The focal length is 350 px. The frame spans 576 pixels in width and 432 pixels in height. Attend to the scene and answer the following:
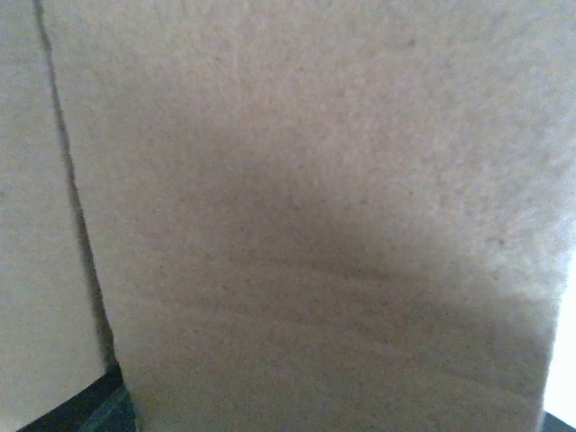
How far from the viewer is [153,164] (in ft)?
0.179

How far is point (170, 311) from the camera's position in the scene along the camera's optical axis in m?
0.061

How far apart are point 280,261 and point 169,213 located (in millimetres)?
19

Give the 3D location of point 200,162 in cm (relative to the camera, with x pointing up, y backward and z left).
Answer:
(0.8, -5.3, 1.4)

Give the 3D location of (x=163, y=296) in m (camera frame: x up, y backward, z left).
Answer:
(-0.013, -0.060, 0.022)

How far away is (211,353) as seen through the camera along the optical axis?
0.198 ft

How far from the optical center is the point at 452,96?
0.142 feet

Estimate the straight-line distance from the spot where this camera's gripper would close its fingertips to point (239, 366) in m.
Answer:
0.037

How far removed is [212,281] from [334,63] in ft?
0.123

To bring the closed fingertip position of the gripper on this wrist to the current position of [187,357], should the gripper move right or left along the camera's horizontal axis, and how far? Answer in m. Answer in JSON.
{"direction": "left", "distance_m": 0.019}

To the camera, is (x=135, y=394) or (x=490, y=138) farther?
(x=135, y=394)

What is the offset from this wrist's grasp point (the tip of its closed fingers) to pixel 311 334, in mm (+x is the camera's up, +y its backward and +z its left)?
(16, 39, -3)

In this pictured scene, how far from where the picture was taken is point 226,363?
0.060 meters

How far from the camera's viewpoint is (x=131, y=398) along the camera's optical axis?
6.0cm

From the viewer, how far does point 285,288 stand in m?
0.055

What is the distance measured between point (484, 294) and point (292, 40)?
0.043m

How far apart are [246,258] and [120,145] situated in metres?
0.027

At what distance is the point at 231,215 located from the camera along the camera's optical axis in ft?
0.177

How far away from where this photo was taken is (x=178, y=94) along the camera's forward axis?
0.166 feet

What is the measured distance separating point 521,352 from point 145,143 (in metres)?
0.063

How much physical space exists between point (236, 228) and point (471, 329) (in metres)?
0.037

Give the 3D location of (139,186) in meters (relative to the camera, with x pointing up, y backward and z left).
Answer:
(0.005, -0.056, 0.024)
